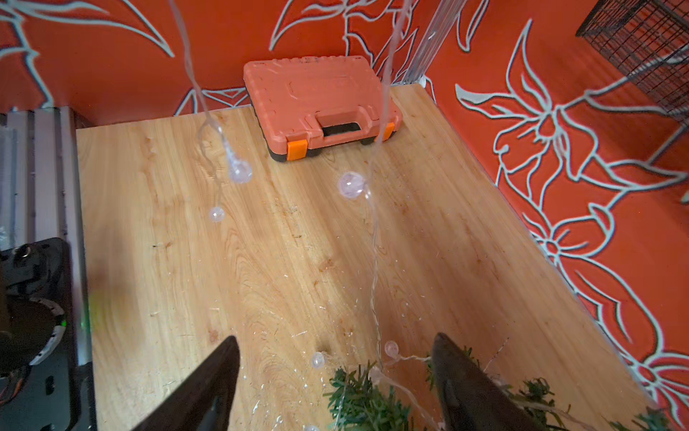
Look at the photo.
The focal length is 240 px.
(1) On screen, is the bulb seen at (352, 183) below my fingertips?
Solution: No.
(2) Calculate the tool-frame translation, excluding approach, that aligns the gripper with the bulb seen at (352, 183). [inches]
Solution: In the gripper's own frame, pointing the fingers straight at the bulb seen at (352, 183) calls for a shift of 1.0 in right and 2.8 in down.
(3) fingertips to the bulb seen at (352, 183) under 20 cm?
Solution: no
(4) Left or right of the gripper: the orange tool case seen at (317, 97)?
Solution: Relative to the gripper, the orange tool case seen at (317, 97) is on the left.
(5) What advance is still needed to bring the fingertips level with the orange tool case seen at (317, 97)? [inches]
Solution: Ignoring sideways offset, the orange tool case seen at (317, 97) is ahead of the fingertips along the gripper's axis by 16.4 in.
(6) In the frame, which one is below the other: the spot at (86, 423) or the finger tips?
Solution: In the frame, the spot at (86, 423) is below the finger tips.
